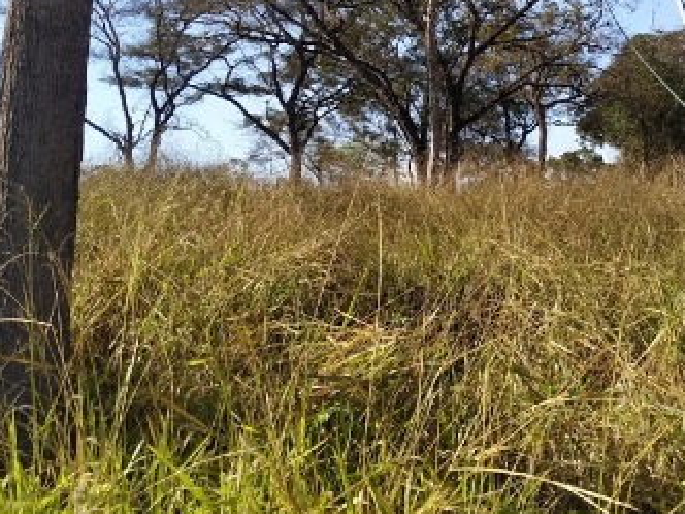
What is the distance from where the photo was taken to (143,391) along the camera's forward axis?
324 centimetres

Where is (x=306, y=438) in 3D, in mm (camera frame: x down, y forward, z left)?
(538, 2783, 96)

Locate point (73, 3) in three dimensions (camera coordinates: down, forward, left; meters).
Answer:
(-0.89, 3.24, 0.93)

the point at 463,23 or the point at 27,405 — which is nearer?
the point at 27,405

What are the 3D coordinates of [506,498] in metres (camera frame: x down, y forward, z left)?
(0.67, 2.52, -0.46)

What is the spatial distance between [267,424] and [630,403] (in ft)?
4.23

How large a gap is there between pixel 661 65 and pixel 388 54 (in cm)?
726

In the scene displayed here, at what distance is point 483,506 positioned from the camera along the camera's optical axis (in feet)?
8.12

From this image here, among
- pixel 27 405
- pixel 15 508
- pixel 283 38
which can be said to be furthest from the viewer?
pixel 283 38

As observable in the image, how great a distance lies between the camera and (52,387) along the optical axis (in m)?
3.23

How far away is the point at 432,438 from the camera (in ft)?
9.93

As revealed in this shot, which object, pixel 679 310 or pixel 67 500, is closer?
pixel 67 500

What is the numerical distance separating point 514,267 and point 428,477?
89.0 inches

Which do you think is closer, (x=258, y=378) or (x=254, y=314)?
(x=258, y=378)

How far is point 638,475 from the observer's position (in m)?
2.79

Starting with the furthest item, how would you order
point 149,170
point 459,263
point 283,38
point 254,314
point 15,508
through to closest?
point 283,38 → point 149,170 → point 459,263 → point 254,314 → point 15,508

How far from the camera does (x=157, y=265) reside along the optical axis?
4268 mm

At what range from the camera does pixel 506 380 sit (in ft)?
10.8

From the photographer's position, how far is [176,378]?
334 cm

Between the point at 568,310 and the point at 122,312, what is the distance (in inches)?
78.7

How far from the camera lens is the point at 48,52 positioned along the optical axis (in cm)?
321

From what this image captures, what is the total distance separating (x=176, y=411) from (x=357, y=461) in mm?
593

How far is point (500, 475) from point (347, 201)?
414 centimetres
